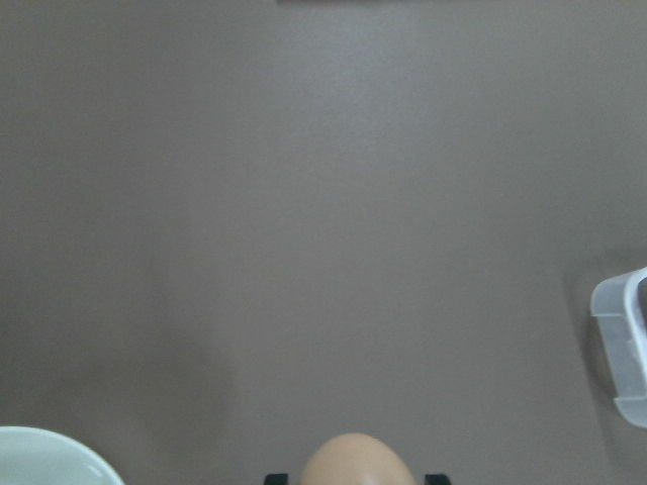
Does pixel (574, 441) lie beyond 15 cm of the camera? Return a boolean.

True

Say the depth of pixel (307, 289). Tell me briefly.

Around 27.4 cm.

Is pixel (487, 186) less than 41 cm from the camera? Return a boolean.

True

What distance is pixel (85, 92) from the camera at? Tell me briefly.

Roughly 27.8 cm.

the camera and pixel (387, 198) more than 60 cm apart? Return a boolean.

False

